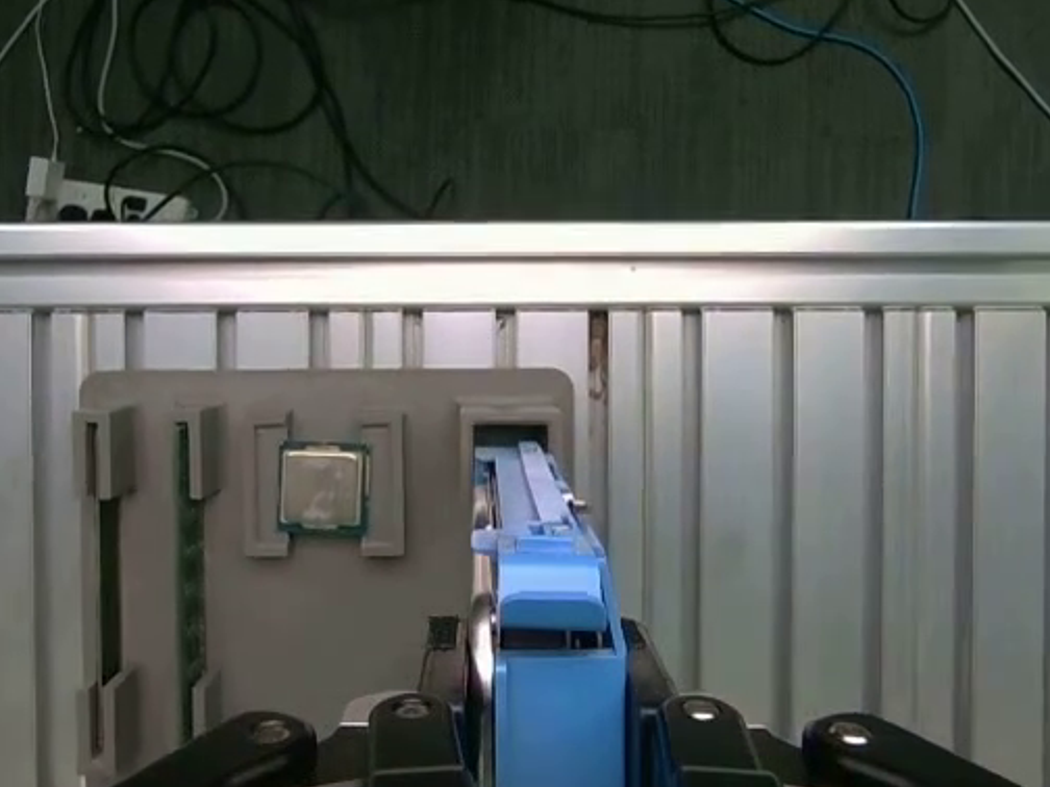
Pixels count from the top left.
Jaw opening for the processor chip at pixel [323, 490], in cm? 3.7 centimeters
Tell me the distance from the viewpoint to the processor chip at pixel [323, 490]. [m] 0.334 meters
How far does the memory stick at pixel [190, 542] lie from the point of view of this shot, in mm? 332 millimeters
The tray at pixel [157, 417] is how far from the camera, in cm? 34.5 centimeters
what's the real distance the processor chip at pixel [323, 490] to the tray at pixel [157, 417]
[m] 0.079 meters
